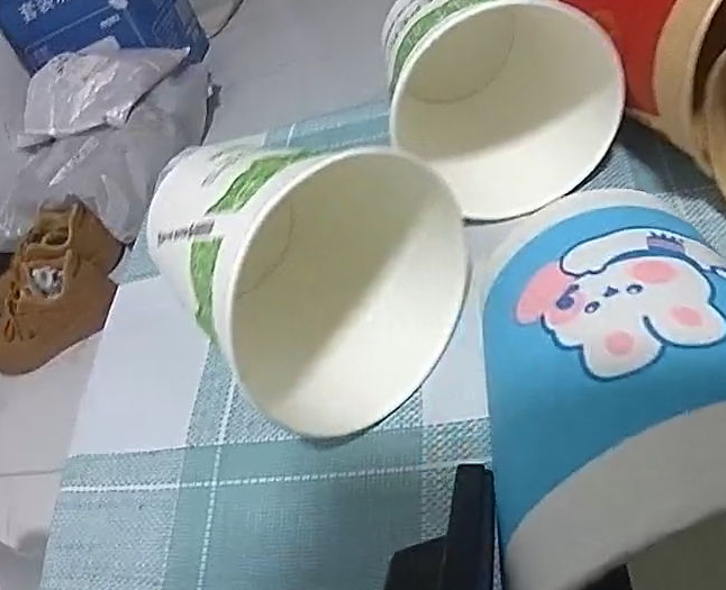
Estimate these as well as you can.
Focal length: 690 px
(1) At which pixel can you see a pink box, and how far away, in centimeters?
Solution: I'd need a view that shows the pink box, and this one doesn't.
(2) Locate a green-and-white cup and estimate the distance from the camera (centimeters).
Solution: (312, 287), 18.1 cm
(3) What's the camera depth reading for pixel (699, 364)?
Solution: 8.8 cm, roughly.
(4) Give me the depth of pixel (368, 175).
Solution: Its depth is about 16.0 cm.
